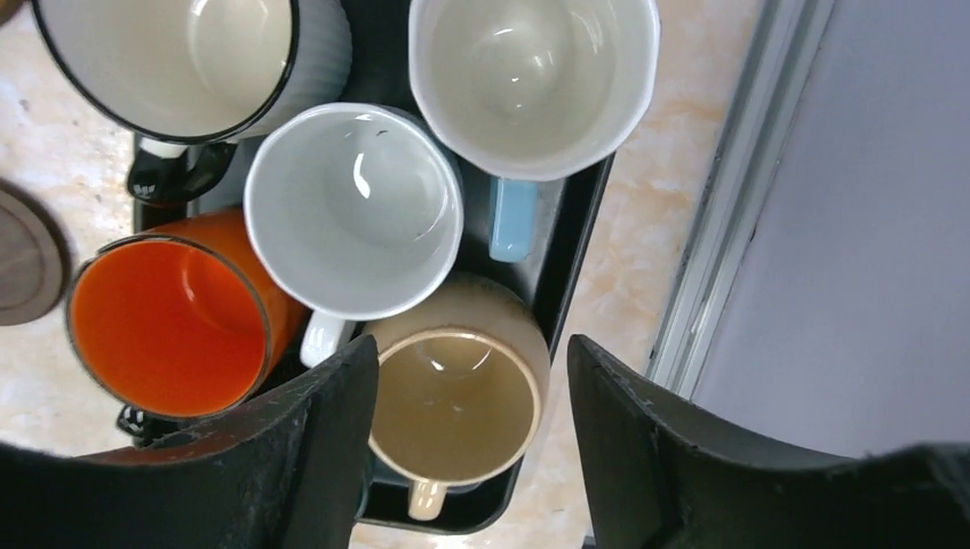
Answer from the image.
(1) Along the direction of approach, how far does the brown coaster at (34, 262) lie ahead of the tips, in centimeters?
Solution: Something like 11cm.
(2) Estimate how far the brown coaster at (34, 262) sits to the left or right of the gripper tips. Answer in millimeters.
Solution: From here, 260mm to the left.
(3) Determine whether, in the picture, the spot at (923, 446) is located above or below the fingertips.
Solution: The spot at (923, 446) appears below the fingertips in the picture.
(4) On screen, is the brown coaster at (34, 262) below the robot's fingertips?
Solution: No.
